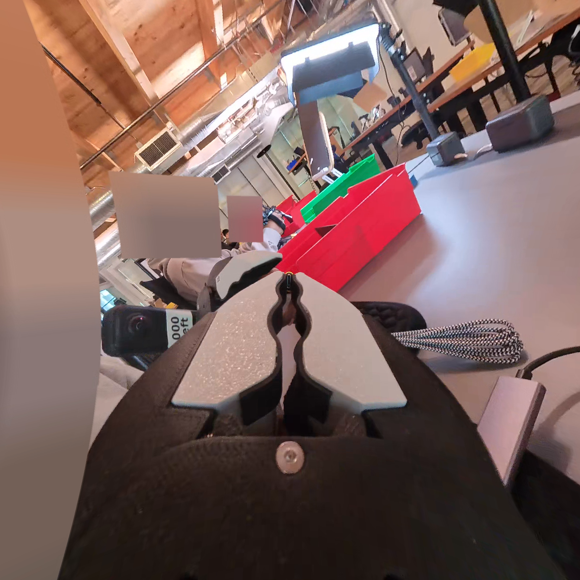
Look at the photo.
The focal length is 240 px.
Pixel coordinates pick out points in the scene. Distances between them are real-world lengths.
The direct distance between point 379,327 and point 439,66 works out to 6.17m.
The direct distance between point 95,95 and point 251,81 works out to 2.41m.
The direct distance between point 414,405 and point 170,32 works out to 5.04m.
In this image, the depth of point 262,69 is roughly 4.24m.
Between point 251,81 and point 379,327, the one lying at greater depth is point 251,81.
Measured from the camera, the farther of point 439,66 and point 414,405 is point 439,66.
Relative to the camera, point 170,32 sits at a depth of 3.29m.
